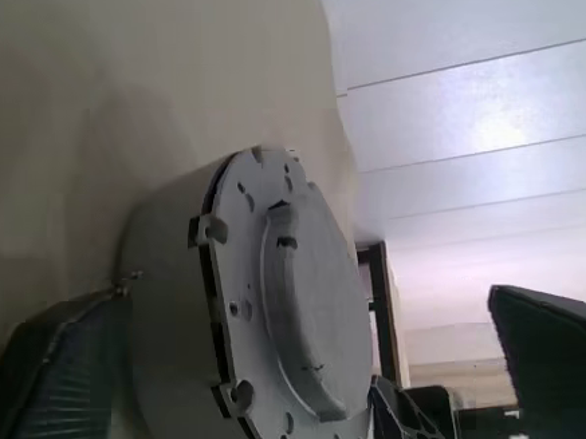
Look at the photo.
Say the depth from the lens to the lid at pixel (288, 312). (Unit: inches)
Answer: 4.5in
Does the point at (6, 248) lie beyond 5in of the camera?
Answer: no
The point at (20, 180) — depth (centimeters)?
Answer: 9.3cm
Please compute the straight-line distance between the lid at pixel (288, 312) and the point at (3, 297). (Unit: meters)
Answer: 0.056m
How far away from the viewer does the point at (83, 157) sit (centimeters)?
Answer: 11.3cm
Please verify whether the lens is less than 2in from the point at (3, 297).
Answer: no
